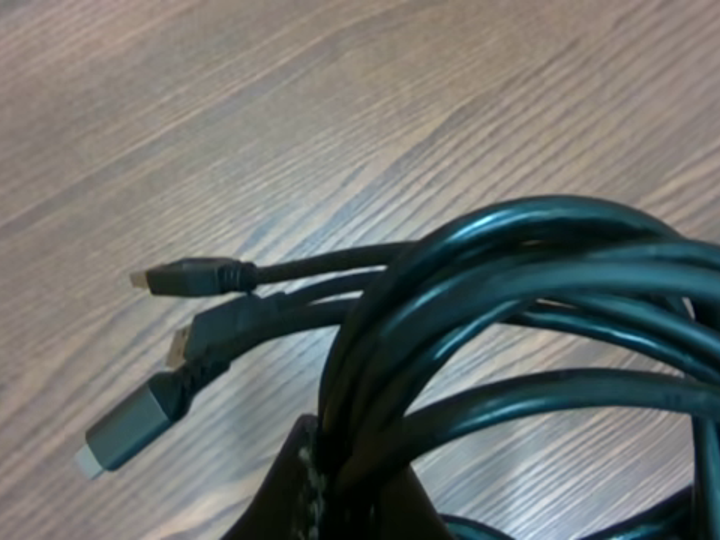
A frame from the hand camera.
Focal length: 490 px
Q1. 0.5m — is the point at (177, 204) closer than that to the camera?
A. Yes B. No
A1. A

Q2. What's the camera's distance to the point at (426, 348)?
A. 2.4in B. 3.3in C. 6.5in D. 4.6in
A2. B

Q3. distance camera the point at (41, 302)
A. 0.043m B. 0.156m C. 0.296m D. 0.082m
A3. C

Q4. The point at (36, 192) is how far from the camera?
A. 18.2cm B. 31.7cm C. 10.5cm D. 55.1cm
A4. B

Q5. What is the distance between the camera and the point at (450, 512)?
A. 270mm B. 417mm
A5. A

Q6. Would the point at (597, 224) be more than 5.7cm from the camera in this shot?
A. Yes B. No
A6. A

